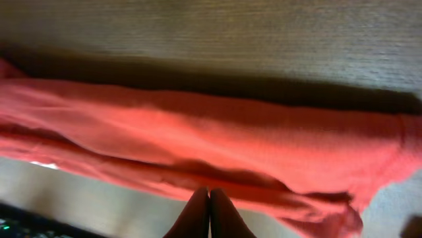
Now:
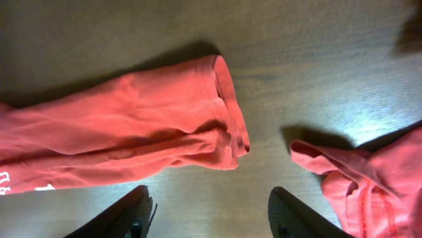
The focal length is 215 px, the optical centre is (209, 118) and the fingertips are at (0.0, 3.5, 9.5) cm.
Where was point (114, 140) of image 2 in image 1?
[171, 158]
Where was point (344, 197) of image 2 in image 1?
out of view
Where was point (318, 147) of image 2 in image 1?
out of view
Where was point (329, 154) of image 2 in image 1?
out of view
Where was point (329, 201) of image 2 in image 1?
out of view
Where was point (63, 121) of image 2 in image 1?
[97, 116]
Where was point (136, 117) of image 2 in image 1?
[218, 144]
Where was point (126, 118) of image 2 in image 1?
[201, 140]
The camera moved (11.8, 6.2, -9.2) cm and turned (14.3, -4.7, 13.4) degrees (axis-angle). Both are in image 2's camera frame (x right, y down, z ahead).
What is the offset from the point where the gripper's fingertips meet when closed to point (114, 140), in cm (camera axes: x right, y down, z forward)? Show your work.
Match in image 1: (171, 158)
Lens distortion: small
With the camera's turn undone = (171, 158) rotated by (-14.3, 4.7, -13.4) degrees = (204, 223)
Parallax in x = 204 − 114 = 90 px
Pixels from centre = 204 − 209 = -5 px
Depth = (focal length × move right − pixels from centre × move ahead) ÷ parallax = (215 × 11.8 − (-5) × (-9.2)) ÷ 90 = (2537 − 46) ÷ 90 = 2491 ÷ 90 = 27.7 cm
Right of the camera = (x − centre x) × depth ÷ focal length = (114 − 209) × 27.7 ÷ 215 = -12.2 cm
Down from the camera = (y − centre y) × depth ÷ focal length = (140 − 118) × 27.7 ÷ 215 = 2.8 cm
Offset = (right, down, depth) − fingertips = (-12.2, 2.8, 27.7) − (0.0, 3.5, 9.5) = (-12.2, -0.7, 18.2) cm
Between the fingers? no
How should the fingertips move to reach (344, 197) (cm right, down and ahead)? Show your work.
Match in image 1: out of view, so can't triangulate
Depth by eye ≈ 22.5 cm
Right of the camera ≈ 14.4 cm
Down from the camera ≈ 8.4 cm
Offset = (right, down, depth) − fingertips = (14.4, 8.4, 22.5) − (0.0, 3.5, 9.5) = (14.4, 4.9, 13.0) cm
Between the fingers? no
